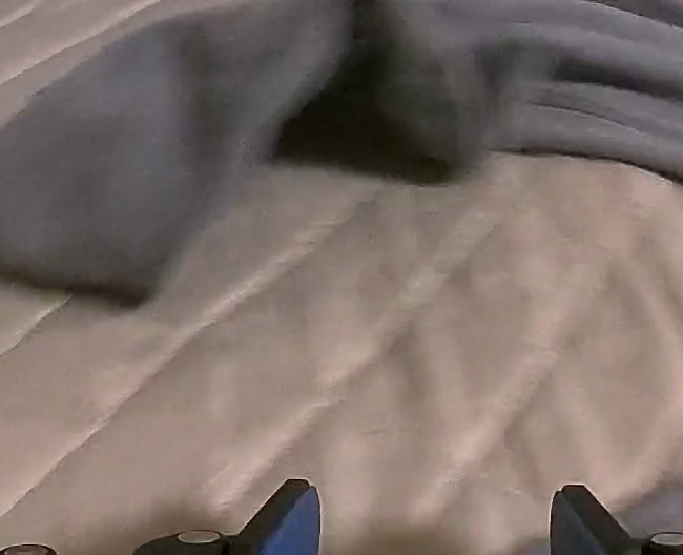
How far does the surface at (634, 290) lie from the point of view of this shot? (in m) 0.223 metres
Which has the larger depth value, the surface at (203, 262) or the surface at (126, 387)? the surface at (203, 262)
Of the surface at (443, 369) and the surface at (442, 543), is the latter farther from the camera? no
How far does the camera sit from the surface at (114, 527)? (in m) 0.168 metres
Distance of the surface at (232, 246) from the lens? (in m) 0.229 metres
